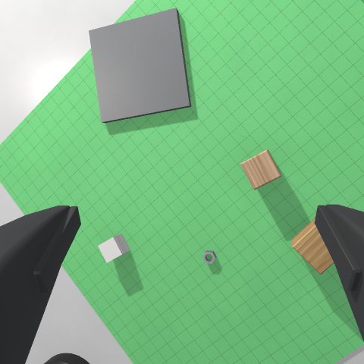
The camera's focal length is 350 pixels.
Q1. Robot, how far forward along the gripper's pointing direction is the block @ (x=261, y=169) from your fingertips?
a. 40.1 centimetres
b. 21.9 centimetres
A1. b

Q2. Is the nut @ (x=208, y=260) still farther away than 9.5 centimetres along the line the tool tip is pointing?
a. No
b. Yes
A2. b

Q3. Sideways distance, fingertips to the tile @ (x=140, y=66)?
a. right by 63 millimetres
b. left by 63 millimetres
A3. b

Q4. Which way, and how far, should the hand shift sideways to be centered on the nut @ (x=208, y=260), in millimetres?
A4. right by 11 millimetres

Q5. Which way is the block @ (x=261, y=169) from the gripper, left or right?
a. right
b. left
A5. a

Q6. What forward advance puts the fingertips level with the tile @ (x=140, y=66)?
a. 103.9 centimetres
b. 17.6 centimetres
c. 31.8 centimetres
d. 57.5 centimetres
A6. c

